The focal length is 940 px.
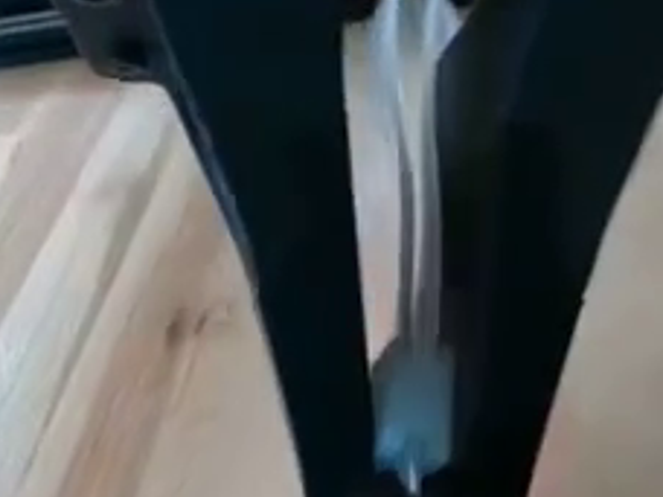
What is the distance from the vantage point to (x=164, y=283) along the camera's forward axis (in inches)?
15.04

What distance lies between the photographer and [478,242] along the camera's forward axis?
4.09 inches

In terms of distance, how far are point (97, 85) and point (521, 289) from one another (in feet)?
1.494

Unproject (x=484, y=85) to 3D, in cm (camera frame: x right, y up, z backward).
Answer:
(1.7, 1.8, -10.7)

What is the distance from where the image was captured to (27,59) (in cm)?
55.9

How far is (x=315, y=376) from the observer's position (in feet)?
0.332

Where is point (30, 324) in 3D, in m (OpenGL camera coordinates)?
(-0.123, -0.031, -0.381)

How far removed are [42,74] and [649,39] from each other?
0.497m

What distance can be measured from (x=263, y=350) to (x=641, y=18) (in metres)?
0.257

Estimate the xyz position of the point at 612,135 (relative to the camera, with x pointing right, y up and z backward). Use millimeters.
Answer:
(29, 12, -101)

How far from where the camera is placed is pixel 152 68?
10.9 cm

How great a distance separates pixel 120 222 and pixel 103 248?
17 mm

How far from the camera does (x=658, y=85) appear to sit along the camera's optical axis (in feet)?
0.330

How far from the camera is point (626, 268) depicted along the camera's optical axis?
0.334 metres

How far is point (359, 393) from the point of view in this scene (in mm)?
102

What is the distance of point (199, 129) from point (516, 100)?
0.032 meters

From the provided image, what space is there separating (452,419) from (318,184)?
31 mm

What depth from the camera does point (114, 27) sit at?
0.339 ft
